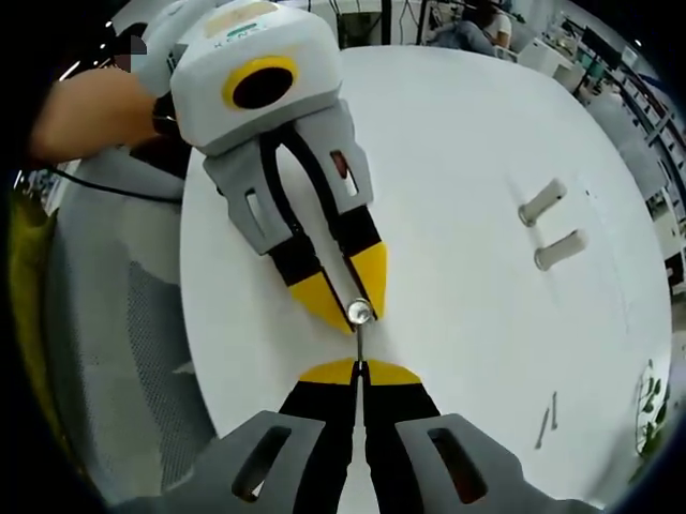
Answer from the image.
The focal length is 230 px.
(1) Of the two, the surface at column 490, row 390 and the surface at column 379, row 252, which is closest to the camera? Format: JSON
Solution: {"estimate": "surface at column 379, row 252"}
(2) What is the depth separation between the surface at column 249, row 165 and the surface at column 512, row 305, the farther of the two (m)? Round it. Format: JSON
Solution: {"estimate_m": 0.07}
(3) Judging from the image, how far is the surface at column 490, row 390 from the surface at column 221, row 360 (m)? Round it. Format: JSON
Solution: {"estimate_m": 0.24}
(4) What distance is the surface at column 189, row 324 from the camera at (m)? Round it. Format: JSON
Solution: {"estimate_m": 0.18}
(5) Checking: how far is the surface at column 510, row 290 from my camera right now (m)? Round it. Format: JSON
Solution: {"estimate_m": 0.18}
(6) What is the distance between the surface at column 249, row 165 and the surface at column 510, row 290, measured point to point (m)? Round it. Format: JSON
Solution: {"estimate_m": 0.23}
(7) Measure how far the surface at column 379, row 252 and the surface at column 512, row 305 are from each other. (Unit: m) Round it. Format: JSON
Solution: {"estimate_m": 0.15}
